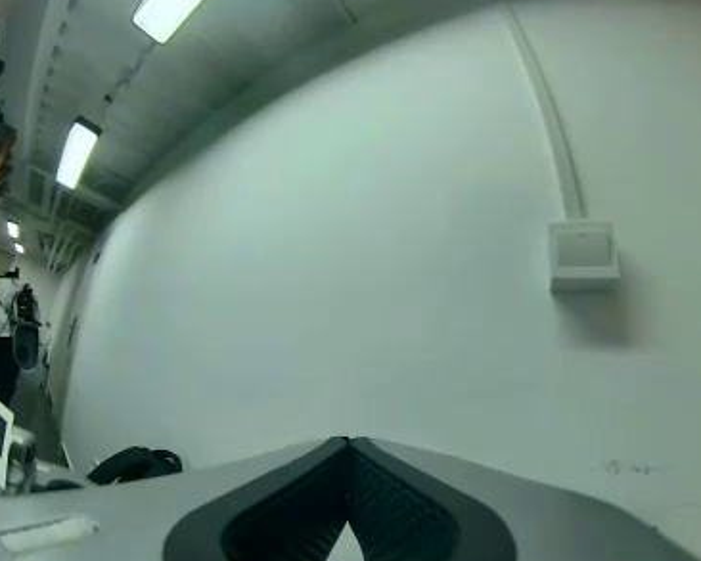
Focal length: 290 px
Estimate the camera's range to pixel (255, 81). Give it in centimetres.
138.9 centimetres

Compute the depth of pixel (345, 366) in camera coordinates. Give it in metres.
0.474 metres

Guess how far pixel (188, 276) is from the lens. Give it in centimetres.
93.1 centimetres

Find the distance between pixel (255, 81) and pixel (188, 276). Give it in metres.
1.170 metres

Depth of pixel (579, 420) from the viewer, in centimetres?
26.9 centimetres

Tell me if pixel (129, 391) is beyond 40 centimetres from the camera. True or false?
true

